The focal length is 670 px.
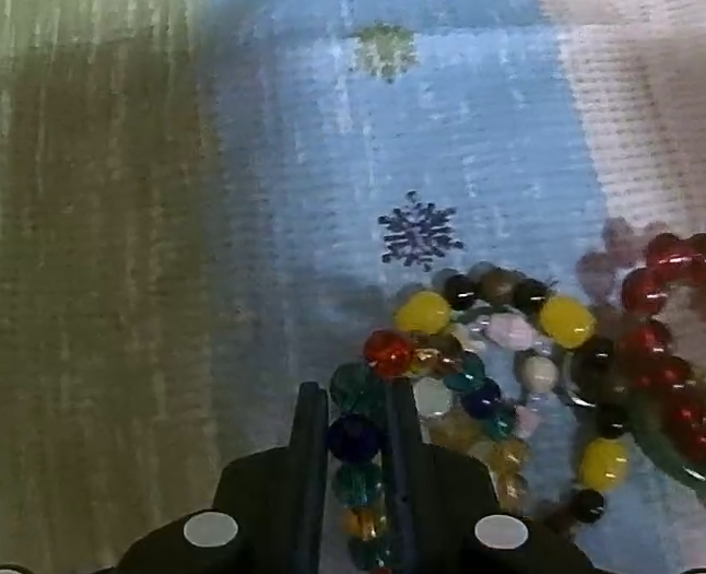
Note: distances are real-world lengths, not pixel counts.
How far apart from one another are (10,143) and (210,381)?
0.095m

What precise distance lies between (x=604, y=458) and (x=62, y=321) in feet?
0.484

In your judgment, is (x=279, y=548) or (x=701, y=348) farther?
(x=701, y=348)

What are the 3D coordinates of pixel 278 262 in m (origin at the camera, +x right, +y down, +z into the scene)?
(-0.020, -0.006, 0.179)

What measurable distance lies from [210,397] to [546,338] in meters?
0.089

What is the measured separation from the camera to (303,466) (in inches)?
3.63

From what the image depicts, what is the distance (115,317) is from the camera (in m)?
0.170

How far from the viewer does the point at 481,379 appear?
171mm

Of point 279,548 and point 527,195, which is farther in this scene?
point 527,195

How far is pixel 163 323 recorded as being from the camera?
171mm

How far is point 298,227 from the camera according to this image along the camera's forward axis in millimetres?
183

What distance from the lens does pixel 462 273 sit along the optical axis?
0.182 meters

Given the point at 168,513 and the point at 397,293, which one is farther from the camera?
the point at 397,293

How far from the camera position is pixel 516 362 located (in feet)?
0.576

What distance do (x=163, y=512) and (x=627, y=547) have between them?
122mm

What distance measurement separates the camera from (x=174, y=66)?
0.193 metres

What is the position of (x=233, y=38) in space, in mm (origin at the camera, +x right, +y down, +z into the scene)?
(-38, -77, 197)

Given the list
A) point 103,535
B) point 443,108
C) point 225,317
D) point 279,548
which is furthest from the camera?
point 443,108

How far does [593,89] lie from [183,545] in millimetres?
187

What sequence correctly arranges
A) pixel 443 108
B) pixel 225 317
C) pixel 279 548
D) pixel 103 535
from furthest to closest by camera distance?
pixel 443 108 → pixel 225 317 → pixel 103 535 → pixel 279 548

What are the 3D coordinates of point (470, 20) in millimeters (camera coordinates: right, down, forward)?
(39, -86, 205)

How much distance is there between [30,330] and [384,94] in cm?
12.2

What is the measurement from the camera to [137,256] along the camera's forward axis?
0.176 metres
